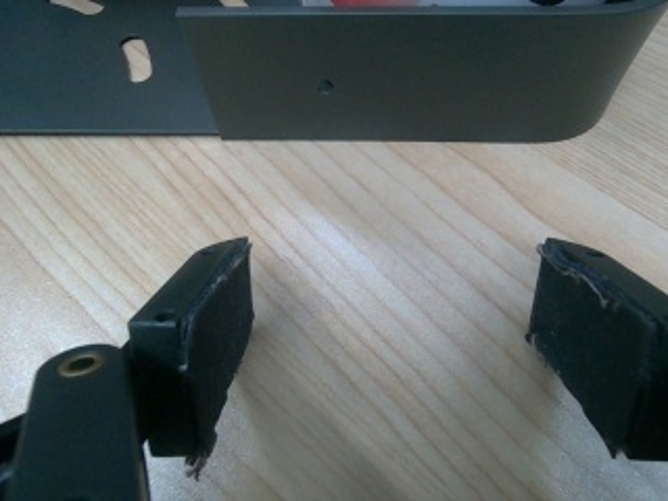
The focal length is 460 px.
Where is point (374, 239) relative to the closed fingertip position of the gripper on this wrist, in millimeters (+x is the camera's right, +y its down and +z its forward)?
(-2, -9, 6)

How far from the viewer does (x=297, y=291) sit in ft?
0.366

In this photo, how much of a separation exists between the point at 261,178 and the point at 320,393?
6.2 centimetres

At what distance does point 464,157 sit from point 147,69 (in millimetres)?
108

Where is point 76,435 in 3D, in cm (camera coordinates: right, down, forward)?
(-2.7, 1.9, 4.8)

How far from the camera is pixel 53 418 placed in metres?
0.050

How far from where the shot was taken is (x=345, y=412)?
9.7 centimetres

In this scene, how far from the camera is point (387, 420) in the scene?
9.6 cm

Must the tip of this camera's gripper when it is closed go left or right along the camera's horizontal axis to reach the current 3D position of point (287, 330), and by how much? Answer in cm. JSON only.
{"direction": "left", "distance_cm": 2.3}

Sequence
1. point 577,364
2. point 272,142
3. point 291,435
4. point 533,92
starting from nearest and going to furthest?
point 577,364
point 291,435
point 533,92
point 272,142

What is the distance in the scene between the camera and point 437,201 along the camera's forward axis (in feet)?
0.402

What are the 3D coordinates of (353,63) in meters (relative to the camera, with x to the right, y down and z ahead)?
(0.005, -0.046, 0.111)

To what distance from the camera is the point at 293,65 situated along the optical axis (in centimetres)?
11.2

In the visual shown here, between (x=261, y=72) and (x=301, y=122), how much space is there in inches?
0.74

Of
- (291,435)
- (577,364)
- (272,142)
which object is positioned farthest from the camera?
(272,142)

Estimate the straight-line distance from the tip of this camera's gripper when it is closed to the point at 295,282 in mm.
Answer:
22

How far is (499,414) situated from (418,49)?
0.085 metres

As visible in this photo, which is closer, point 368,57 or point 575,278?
point 575,278

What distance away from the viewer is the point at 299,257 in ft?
0.381

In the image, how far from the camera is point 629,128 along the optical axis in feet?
0.435

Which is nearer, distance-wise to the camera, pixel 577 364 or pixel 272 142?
pixel 577 364

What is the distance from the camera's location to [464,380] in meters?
0.099

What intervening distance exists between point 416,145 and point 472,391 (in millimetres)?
71

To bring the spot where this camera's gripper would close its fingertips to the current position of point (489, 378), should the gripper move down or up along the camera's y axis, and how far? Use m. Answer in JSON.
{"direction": "down", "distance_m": 0.022}

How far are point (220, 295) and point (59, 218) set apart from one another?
0.263ft

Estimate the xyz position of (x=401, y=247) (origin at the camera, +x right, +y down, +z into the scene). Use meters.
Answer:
(0.018, -0.001, 0.116)

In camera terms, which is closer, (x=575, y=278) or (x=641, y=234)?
(x=575, y=278)
